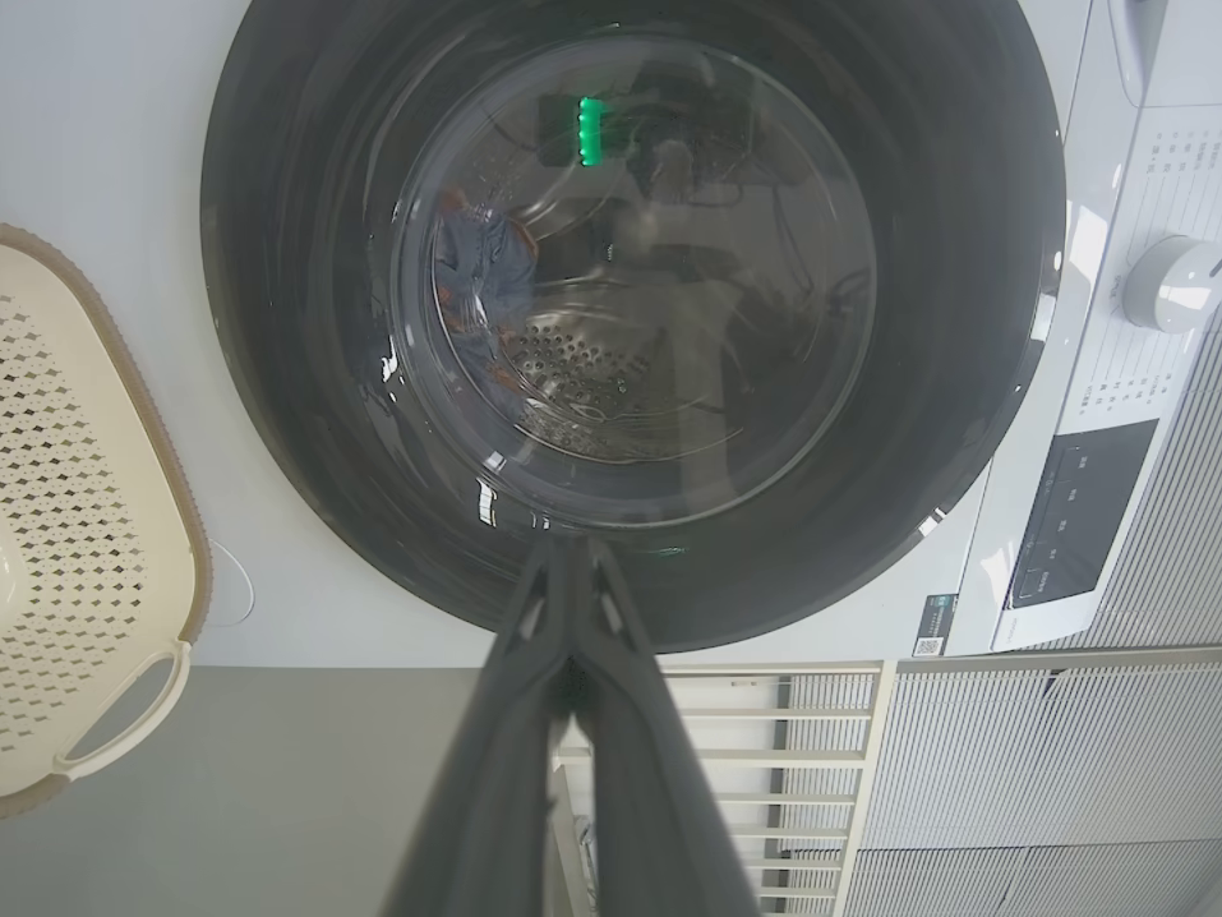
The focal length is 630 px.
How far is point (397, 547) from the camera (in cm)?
44.8
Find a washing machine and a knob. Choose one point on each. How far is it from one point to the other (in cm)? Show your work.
Washing machine: pixel (692, 276), depth ≈ 39.3 cm
Knob: pixel (1180, 273), depth ≈ 35.3 cm
Gap across the image ≈ 28.3 cm
Depth gap = 39.3 - 35.3 = 4.0 cm
Total distance = sqrt(gap across the image^2 + depth gap^2) = sqrt(28.3^2 + 4.0^2) = 28.6 cm
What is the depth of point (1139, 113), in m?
0.321
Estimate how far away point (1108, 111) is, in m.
0.320
